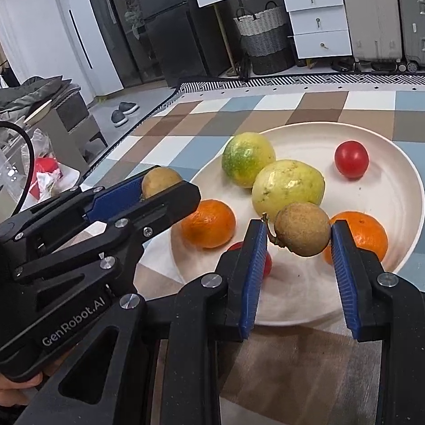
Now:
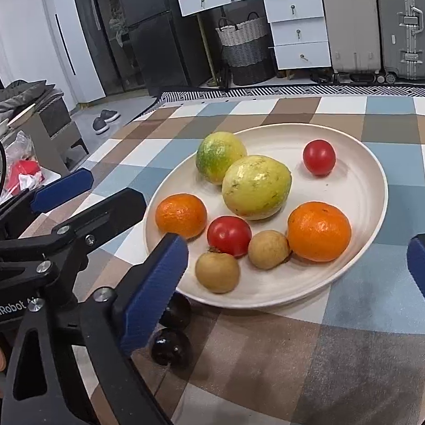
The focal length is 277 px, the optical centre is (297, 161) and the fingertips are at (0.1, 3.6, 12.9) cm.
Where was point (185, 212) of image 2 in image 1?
[213, 221]
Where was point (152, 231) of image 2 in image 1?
[179, 241]
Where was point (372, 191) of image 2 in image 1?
[407, 197]
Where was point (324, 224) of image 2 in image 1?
[361, 238]
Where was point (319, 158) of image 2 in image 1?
[352, 160]
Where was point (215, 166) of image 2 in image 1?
[243, 169]
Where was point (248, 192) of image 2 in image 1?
[280, 200]
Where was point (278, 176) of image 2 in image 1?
[312, 183]
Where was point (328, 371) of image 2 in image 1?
[361, 383]
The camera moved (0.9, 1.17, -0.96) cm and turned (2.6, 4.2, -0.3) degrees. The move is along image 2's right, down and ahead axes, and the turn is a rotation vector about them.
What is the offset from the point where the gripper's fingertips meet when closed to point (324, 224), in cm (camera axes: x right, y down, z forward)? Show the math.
Same point in image 1: (361, 238)
Lens distortion: small
Without the rotation = (361, 238) rotated by (-2.6, -4.2, 0.3) degrees = (340, 251)
Parallax in y = 251 - 224 = 27 px
Pixels from centre = 251 - 161 = 90 px
Depth = (focal length * move down - pixels from centre * move ahead) / parallax = (277 * 1.17 - 90 * (-0.96)) / 27 = (324.09 - (-86.4)) / 27 = 410.49 / 27 = 15.2 cm
Right of the camera = (x - centre x) * depth / focal length = (324 - 297) * 15.2 / 277 = 1.5 cm
Down from the camera = (y - centre y) * depth / focal length = (224 - 161) * 15.2 / 277 = 3.5 cm
Offset = (right, down, depth) - fingertips = (1.5, 3.5, 15.2) - (0.1, 3.6, 12.9) = (1.4, -0.1, 2.3) cm
Is that point where the fingertips would close? no
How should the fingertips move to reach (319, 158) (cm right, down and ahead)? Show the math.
Same point in image 1: (352, 160)
Lens distortion: small
Without the rotation = (352, 160) rotated by (-2.6, -4.2, 0.3) degrees = (331, 173)
Parallax in y = 173 - 158 = 15 px
Pixels from centre = 173 - 161 = 12 px
Depth = (focal length * move down - pixels from centre * move ahead) / parallax = (277 * 1.17 - 12 * (-0.96)) / 15 = (324.09 - (-11.52)) / 15 = 335.61 / 15 = 22.4 cm
Right of the camera = (x - centre x) * depth / focal length = (319 - 297) * 22.4 / 277 = 1.8 cm
Down from the camera = (y - centre y) * depth / focal length = (158 - 161) * 22.4 / 277 = -0.2 cm
Offset = (right, down, depth) - fingertips = (1.8, -0.2, 22.4) - (0.1, 3.6, 12.9) = (1.7, -3.8, 9.5) cm
Is that point where the fingertips would close? no
